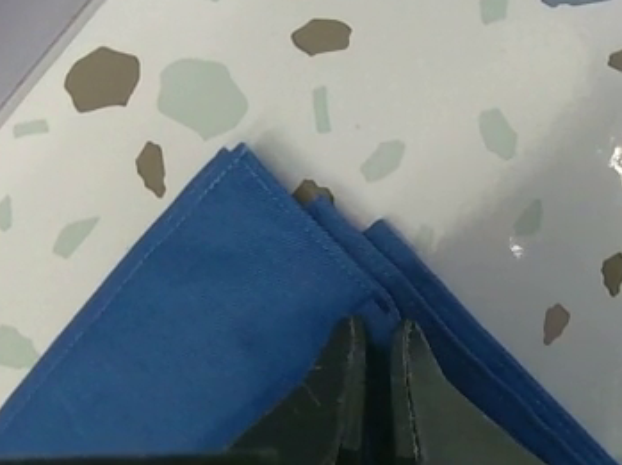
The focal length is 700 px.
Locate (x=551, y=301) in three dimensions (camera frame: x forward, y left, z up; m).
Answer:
(0.147, -0.052, -0.015)

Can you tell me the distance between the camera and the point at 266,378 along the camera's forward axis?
0.536ft

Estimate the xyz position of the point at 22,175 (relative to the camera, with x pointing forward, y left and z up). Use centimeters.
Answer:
(19.0, 7.4, 1.5)

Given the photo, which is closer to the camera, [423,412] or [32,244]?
[423,412]

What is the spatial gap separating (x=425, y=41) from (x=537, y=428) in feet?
0.29

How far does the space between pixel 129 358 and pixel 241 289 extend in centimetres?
3.5

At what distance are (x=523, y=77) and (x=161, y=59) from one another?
8.7cm

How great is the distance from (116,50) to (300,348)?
0.285 feet

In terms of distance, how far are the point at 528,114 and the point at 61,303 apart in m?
0.12

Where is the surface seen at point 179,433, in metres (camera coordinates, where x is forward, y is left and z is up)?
(0.171, 0.031, -0.048)

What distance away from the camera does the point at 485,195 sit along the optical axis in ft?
0.50

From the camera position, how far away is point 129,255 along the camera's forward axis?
0.18 m

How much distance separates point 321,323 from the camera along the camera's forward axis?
15.9 cm

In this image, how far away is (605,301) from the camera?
5.64 inches

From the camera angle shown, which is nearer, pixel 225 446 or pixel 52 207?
pixel 225 446

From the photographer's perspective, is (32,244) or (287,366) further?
(32,244)

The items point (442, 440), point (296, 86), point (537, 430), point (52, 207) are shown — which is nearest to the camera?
point (442, 440)

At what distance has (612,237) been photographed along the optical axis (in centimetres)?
14.3

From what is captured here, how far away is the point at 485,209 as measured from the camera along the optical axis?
151 mm

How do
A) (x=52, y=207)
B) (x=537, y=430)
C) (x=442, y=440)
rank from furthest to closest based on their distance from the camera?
(x=52, y=207) > (x=537, y=430) > (x=442, y=440)

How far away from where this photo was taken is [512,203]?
149mm

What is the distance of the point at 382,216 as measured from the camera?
0.522ft
